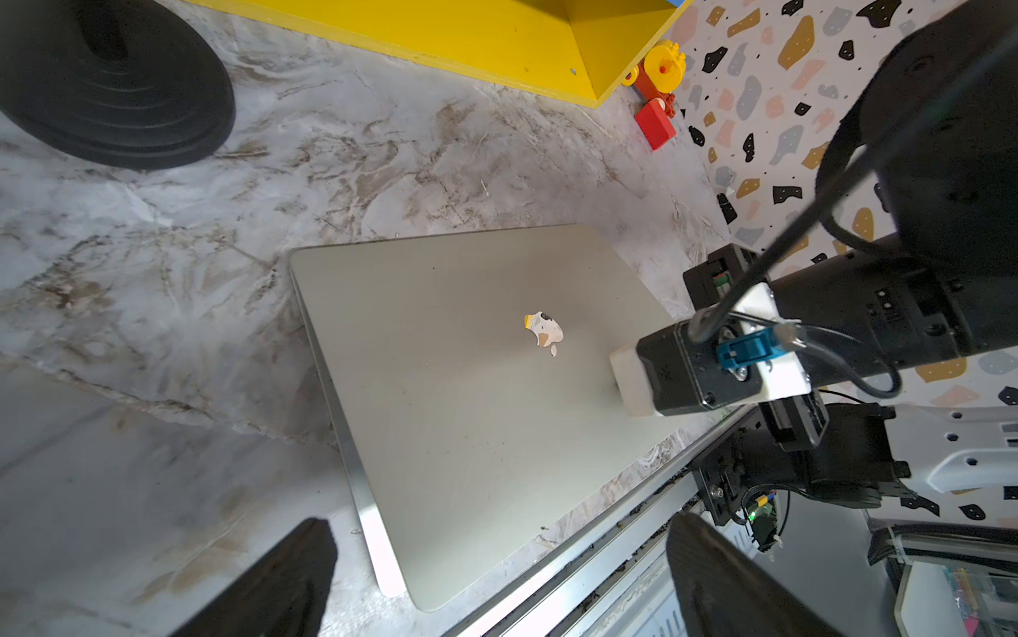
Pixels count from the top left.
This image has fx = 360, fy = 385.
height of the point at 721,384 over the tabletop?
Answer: 180 millimetres
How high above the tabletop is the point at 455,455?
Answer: 82 millimetres
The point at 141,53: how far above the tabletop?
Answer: 20 millimetres
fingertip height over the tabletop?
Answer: 162 millimetres
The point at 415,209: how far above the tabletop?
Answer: 0 millimetres
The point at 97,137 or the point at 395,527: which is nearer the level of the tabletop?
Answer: The point at 97,137
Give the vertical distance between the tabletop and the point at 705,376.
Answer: 178 millimetres
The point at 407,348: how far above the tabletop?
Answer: 61 millimetres
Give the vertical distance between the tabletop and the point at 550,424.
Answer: 83 millimetres
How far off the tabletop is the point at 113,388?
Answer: 0 millimetres
